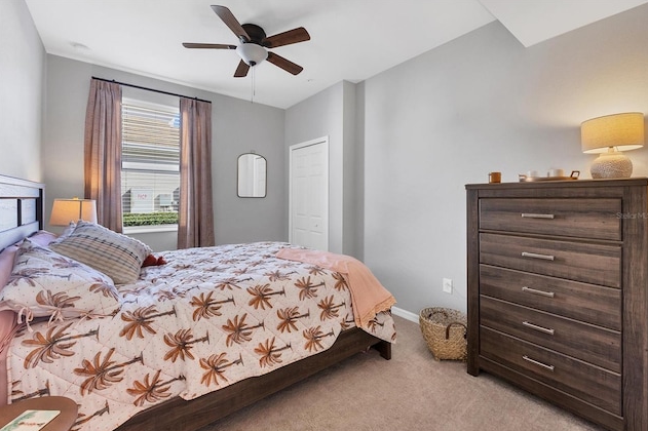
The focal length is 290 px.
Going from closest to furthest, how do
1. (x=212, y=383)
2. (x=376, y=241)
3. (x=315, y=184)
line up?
(x=212, y=383), (x=376, y=241), (x=315, y=184)

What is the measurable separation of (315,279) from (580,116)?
2090mm

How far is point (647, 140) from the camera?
1.69m

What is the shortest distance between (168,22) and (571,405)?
152 inches

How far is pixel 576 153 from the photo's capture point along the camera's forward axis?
6.38 ft

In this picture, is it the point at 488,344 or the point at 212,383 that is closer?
the point at 212,383

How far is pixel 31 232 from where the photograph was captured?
209 centimetres

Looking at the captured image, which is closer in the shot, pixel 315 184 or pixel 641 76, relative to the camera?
pixel 641 76

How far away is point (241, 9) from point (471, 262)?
2.57m

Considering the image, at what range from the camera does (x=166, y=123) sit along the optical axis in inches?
145

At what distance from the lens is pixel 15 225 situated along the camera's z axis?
70.1 inches

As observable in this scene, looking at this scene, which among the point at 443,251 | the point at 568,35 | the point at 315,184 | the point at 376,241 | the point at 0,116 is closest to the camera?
the point at 0,116

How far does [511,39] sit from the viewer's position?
7.40 ft

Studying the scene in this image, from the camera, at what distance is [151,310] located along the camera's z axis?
1326mm

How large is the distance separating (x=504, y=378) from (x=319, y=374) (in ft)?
3.93

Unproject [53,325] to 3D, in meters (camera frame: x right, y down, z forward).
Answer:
(-1.05, 0.43, 1.12)

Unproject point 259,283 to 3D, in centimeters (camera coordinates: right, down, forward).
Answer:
(-38, 40, 168)

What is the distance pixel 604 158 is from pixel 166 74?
412 centimetres

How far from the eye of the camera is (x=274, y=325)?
164 centimetres

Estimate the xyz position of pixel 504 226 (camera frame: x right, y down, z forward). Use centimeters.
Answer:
(114, 7, 181)

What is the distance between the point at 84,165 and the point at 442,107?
3.76 m

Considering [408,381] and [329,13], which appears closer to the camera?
[408,381]

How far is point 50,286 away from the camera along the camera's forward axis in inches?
44.0
